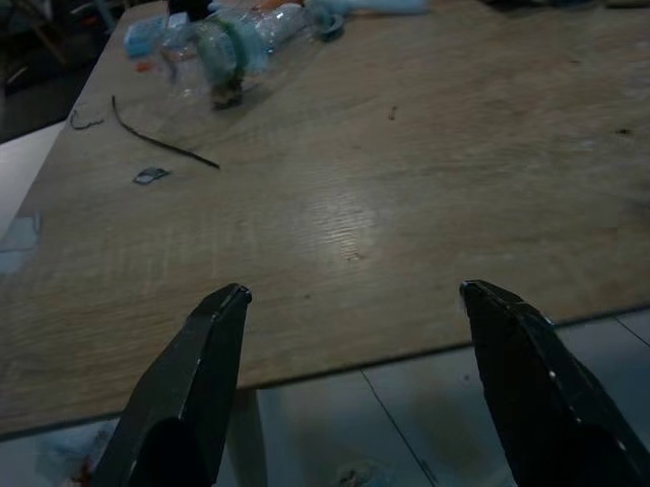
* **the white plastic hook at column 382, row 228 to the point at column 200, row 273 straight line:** not in the image
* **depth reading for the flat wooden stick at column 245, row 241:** not found
* **small scrap position in the image:** column 150, row 175
